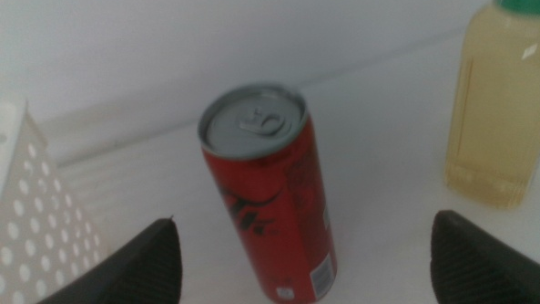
- How far does the hand have to reach forward to get level with the red can at (x=256, y=129)? Give it in metres.
- Close to 0.075 m.
- sideways offset the red can at (x=256, y=129) vs gripper
Give it in metres.
- Close to 0.020 m left.
- Quick one: fingertip distance to the bottle at (x=523, y=42)? Give it in metres.
- Roughly 0.190 m.
- How far do you have to raise or lower the gripper, in its own frame, to point straight at the red can at (x=256, y=129)? Give it in metres.
- Around 0.010 m up, I think.
